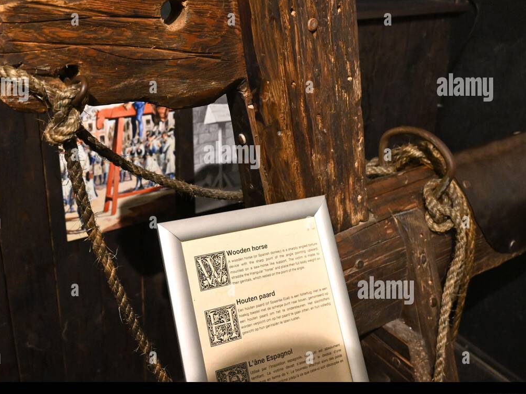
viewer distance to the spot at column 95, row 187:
62.4 inches
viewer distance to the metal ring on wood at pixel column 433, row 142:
49.9 inches
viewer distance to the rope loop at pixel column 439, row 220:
50.0 inches
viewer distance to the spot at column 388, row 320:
48.6 inches
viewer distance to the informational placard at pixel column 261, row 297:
40.6 inches
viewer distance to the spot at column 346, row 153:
46.0 inches
